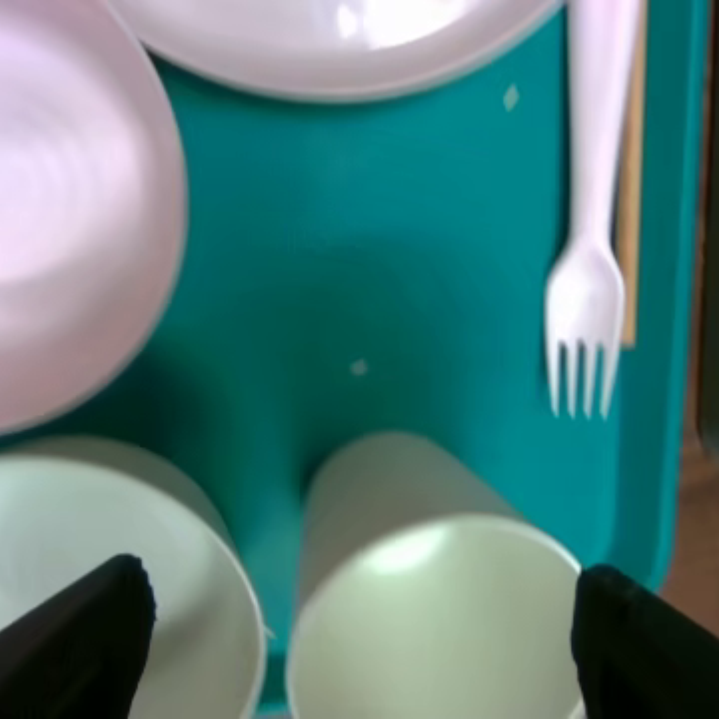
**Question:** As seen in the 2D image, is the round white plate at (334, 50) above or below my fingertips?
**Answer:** above

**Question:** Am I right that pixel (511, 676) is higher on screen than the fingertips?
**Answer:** no

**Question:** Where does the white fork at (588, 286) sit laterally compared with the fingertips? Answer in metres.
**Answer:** right: 0.074m

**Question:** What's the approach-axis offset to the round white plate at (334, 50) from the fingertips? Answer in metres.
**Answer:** 0.136m

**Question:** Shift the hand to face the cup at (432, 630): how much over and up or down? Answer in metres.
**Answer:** right: 0.021m; down: 0.092m

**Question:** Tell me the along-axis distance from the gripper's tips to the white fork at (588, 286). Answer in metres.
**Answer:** 0.131m

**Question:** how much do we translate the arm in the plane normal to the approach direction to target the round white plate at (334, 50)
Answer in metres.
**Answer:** left: 0.008m; up: 0.070m

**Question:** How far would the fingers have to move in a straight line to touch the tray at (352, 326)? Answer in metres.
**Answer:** 0.126m

